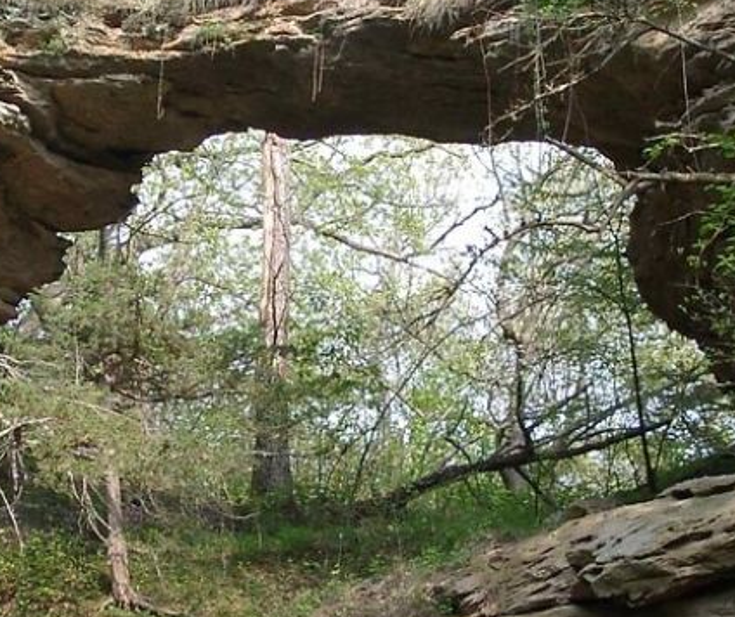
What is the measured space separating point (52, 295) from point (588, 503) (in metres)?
6.27

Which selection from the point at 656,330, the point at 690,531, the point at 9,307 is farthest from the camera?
the point at 656,330

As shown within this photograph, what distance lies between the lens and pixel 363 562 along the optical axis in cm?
1220

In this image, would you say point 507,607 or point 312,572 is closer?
point 507,607

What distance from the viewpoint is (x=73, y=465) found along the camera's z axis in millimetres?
10743

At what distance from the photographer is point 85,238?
17316 millimetres

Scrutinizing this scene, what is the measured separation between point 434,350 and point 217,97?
2.89 meters

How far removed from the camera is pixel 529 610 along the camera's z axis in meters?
9.68

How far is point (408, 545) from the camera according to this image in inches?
486

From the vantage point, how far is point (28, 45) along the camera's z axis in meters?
12.2

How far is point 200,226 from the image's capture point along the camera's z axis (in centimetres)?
1803

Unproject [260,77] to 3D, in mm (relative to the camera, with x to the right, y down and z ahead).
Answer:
(-909, -1970, 12177)

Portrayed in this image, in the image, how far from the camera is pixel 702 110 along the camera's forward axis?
10.4 meters

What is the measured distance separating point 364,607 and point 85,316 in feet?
12.2

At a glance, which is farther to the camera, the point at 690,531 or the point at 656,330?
the point at 656,330

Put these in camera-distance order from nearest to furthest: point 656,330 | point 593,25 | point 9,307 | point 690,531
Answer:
point 690,531 → point 593,25 → point 9,307 → point 656,330

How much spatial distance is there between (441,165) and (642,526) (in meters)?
11.1

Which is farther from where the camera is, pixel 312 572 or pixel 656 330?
pixel 656 330

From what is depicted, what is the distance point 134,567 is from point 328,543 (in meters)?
1.82

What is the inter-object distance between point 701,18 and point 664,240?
1.98 m

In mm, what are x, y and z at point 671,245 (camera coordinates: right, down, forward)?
(2400, -502, 11511)

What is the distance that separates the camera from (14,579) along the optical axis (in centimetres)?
1102

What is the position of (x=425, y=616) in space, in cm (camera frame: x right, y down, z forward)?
(40, 215, 1008)
